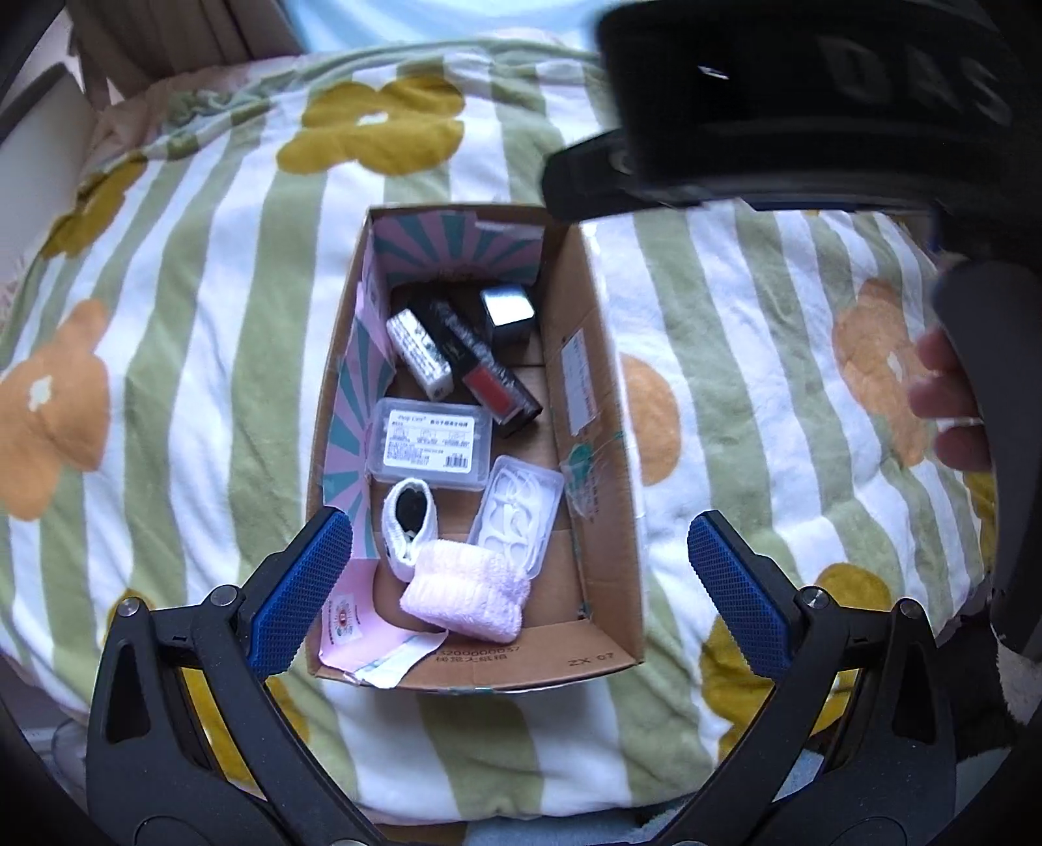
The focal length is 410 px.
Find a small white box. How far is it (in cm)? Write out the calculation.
Pixel: (421, 353)
Endpoints: (392, 316), (448, 394)
Size in the image = √((448 - 392)² + (394 - 316)²) = 96 px
Actual size ≈ 7.8 cm
Distance = focal length · actual size / size in the image = 410 · 7.8 / 96 = 33.3 cm
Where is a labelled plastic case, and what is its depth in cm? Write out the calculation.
Pixel: (430, 435)
Endpoints: (371, 438), (491, 450)
Size in the image = √((491 - 371)² + (450 - 438)²) = 121 px
Actual size ≈ 9.3 cm
Distance = focal length · actual size / size in the image = 410 · 9.3 / 121 = 31.5 cm
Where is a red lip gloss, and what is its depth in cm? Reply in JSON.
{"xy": [490, 381], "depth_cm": 31.4}
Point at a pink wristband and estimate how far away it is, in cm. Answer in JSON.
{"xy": [464, 591], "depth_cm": 22.7}
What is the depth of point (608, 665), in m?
0.19
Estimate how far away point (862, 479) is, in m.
0.38
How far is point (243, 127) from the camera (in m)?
0.43
